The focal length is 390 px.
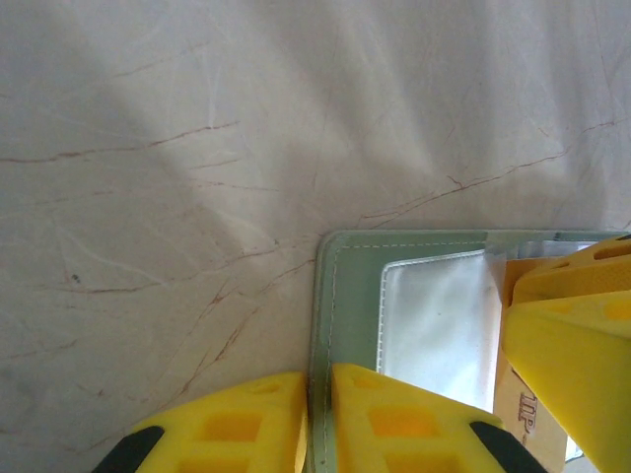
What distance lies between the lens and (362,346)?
0.096 meters

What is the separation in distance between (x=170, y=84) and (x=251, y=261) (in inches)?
1.42

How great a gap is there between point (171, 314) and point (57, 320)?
1.8 centimetres

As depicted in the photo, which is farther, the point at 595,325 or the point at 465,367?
the point at 465,367

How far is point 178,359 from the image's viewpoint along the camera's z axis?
75 mm

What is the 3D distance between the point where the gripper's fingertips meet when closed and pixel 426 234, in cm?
4.8

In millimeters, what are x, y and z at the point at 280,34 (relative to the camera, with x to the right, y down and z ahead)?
(-6, -40, 75)

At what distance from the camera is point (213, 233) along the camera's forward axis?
74 millimetres

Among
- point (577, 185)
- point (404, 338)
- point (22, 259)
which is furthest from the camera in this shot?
point (577, 185)

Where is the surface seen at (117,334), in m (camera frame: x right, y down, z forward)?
(-0.034, 0.017, 0.068)

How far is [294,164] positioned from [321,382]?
0.051 metres

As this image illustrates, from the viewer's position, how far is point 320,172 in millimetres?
85

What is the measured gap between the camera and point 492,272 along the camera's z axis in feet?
0.390

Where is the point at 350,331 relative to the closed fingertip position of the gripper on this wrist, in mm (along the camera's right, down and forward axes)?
(9, -12, 1)

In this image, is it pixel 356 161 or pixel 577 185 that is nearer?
pixel 356 161

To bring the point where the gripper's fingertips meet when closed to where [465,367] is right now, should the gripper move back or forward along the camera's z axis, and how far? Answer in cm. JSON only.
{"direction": "forward", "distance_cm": 2.4}

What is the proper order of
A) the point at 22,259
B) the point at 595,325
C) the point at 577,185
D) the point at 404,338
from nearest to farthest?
the point at 22,259 → the point at 595,325 → the point at 404,338 → the point at 577,185

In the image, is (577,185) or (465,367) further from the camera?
(577,185)

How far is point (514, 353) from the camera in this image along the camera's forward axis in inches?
4.12

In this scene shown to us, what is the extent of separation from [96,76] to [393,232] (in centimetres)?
7.1

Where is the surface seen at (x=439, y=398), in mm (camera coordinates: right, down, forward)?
(24, 30, 71)

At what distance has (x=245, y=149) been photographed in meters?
0.075

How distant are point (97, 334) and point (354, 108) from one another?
6.9cm

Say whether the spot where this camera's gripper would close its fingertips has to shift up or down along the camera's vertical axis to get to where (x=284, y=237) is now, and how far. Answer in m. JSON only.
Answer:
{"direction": "up", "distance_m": 0.035}

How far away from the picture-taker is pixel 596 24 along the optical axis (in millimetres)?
137

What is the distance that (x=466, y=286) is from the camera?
0.113 metres
